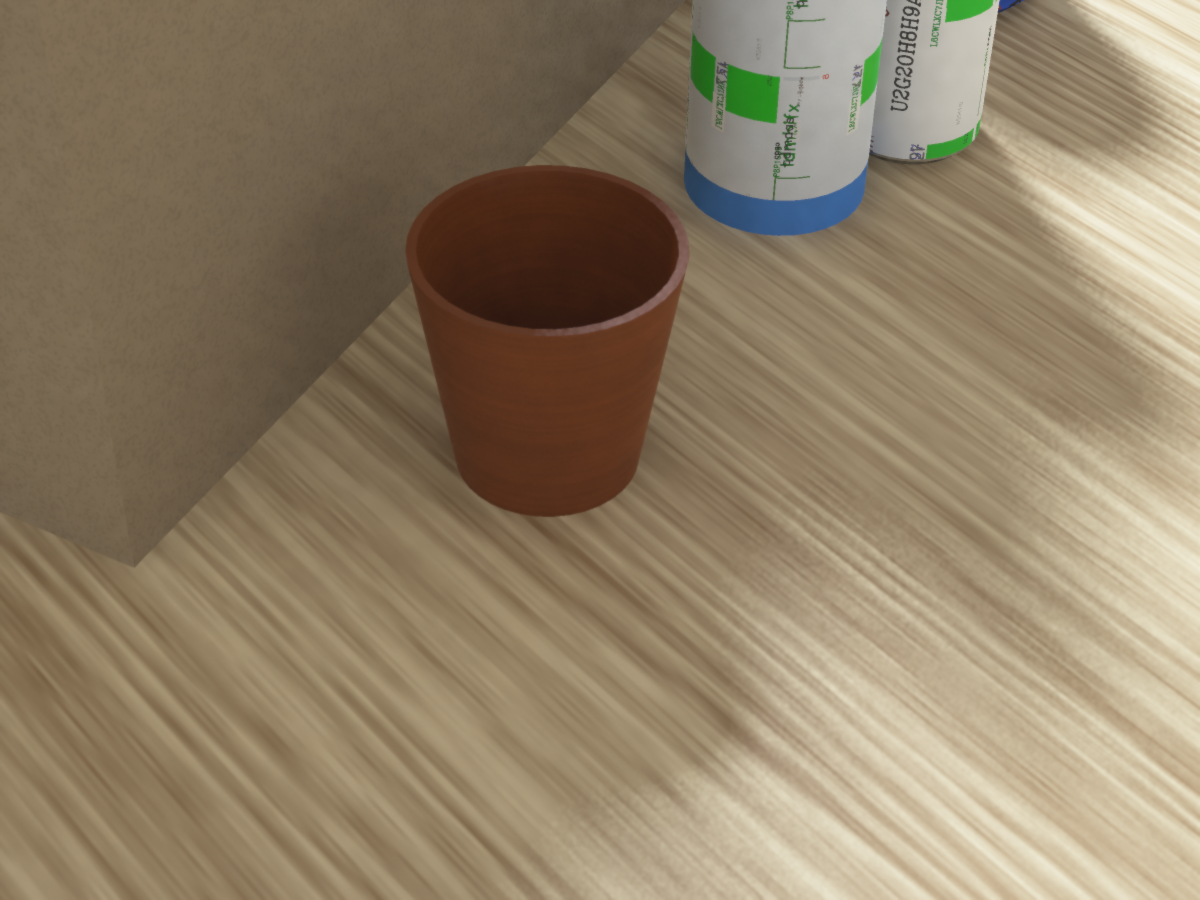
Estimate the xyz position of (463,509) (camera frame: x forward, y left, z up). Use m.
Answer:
(0.677, 0.041, -0.018)

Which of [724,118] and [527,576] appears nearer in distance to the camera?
[527,576]

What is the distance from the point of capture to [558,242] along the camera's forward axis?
684 millimetres

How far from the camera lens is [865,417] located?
2.334 feet

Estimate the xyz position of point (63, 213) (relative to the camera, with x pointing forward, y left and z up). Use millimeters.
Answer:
(573, 137, 60)

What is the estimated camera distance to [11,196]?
57.9 cm

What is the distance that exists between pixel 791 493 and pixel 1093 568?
9.2 cm

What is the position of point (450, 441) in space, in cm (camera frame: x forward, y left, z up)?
(70.0, 4.6, 0.3)

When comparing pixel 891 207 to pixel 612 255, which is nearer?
pixel 612 255

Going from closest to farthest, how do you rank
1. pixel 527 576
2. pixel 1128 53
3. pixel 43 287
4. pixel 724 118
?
1. pixel 43 287
2. pixel 527 576
3. pixel 724 118
4. pixel 1128 53

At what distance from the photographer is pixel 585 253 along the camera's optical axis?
684 mm

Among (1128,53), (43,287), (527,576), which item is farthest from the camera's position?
(1128,53)

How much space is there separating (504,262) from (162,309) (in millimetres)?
112

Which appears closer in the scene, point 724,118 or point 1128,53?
point 724,118

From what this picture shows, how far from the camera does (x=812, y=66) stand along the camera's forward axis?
737 mm

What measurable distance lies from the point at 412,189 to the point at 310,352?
0.222ft

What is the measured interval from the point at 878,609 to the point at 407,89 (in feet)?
0.729

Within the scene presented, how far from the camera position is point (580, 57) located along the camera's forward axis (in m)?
0.824

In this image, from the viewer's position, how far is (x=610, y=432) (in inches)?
25.71

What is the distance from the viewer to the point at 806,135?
755 millimetres

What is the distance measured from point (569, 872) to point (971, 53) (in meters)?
0.351

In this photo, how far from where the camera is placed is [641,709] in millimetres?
619
